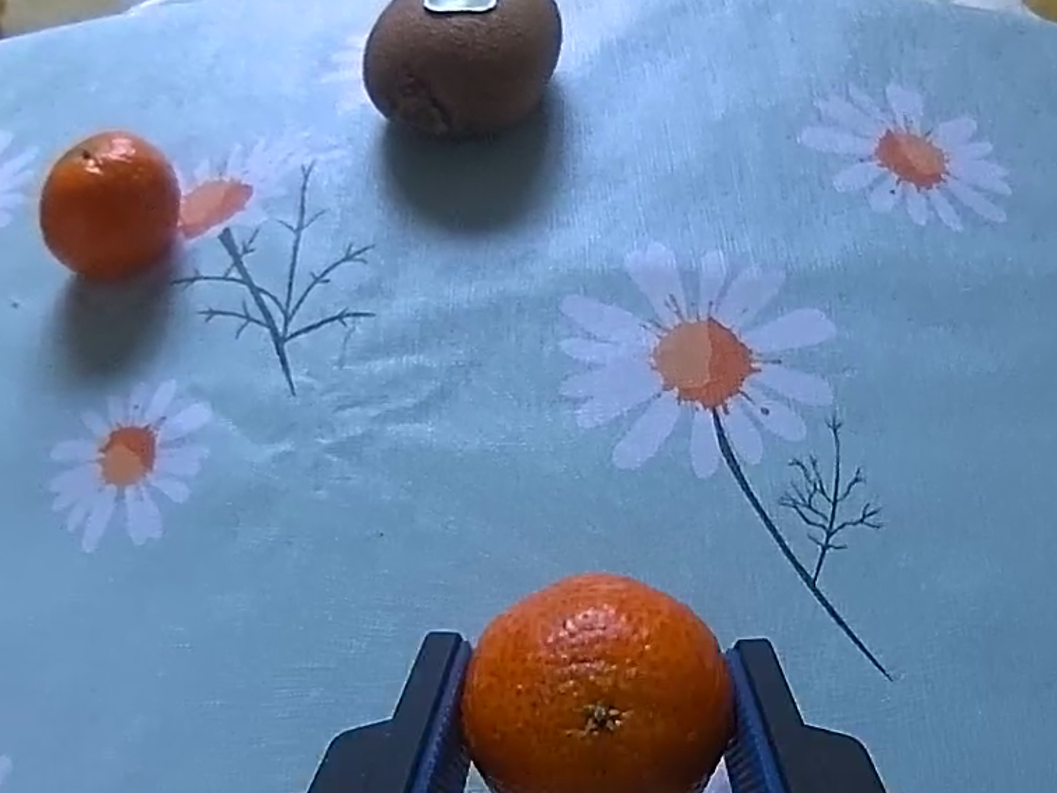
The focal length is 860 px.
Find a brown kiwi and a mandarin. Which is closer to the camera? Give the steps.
Brown kiwi: at (454, 69), depth ≈ 19.2 cm
Mandarin: at (594, 711), depth ≈ 9.6 cm
Depths: 9.6 < 19.2
Closer: mandarin
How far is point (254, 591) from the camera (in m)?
0.158
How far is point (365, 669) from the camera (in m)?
0.152
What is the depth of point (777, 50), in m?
0.245
